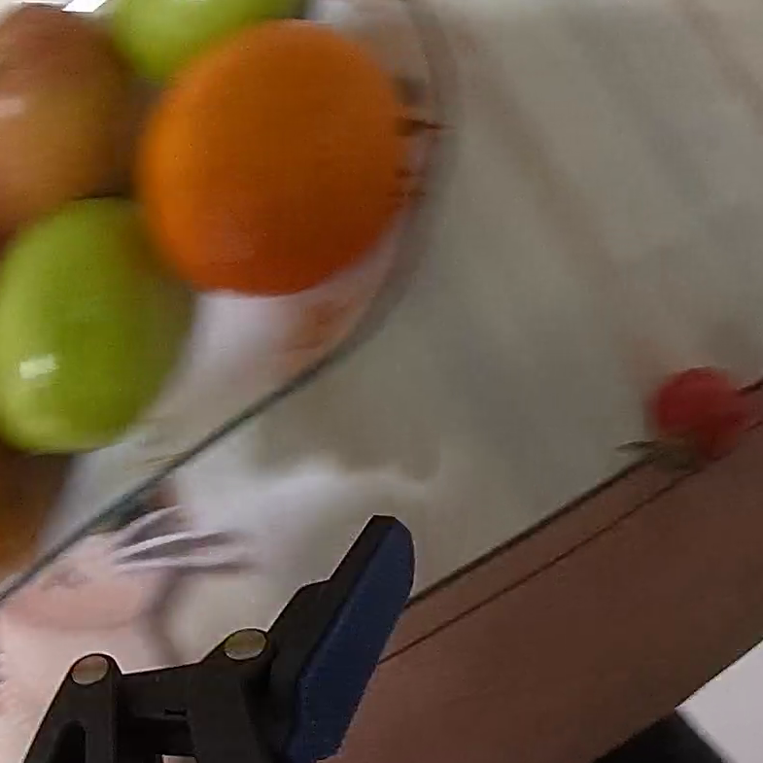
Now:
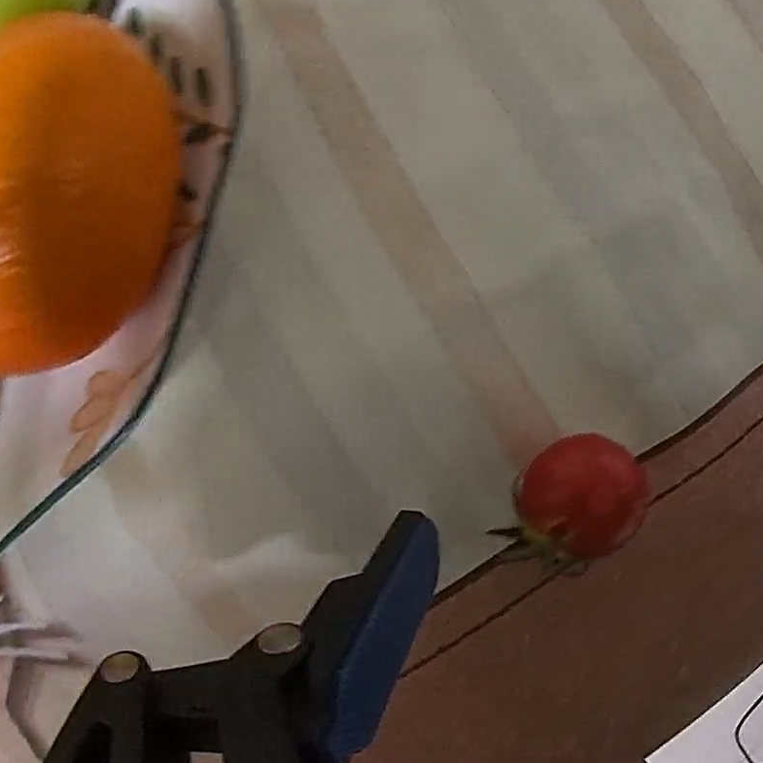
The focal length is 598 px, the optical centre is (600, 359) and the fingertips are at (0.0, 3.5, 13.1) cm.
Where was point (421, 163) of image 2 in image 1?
[568, 158]
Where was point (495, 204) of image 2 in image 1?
[625, 192]
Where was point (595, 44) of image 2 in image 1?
[693, 68]
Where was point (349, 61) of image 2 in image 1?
[506, 74]
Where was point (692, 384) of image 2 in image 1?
out of view
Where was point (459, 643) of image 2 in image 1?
[587, 543]
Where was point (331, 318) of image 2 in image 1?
[501, 275]
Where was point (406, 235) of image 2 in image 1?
[558, 214]
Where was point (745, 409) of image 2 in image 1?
out of view
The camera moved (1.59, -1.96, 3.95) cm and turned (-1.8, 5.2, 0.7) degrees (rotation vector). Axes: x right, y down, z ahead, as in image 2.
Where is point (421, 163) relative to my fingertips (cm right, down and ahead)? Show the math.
In image 1: (568, 158)
Lens distortion: too large to triangulate
Estimated depth ≈ 13.2 cm
Right of the camera ≈ -4.3 cm
Down from the camera ≈ -4.7 cm
Offset = (right, down, depth) - fingertips = (-4.3, -4.7, 13.2) - (0.0, 3.5, 13.1) = (-4.3, -8.2, 0.1) cm
Between the fingers? no
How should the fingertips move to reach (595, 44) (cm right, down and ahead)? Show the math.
In image 1: (693, 68)
Lens distortion: too large to triangulate
Estimated depth ≈ 14.8 cm
Right of the camera ≈ -0.1 cm
Down from the camera ≈ -8.7 cm
Offset = (right, down, depth) - fingertips = (-0.1, -8.7, 14.8) - (0.0, 3.5, 13.1) = (-0.1, -12.2, 1.7) cm
Between the fingers? no
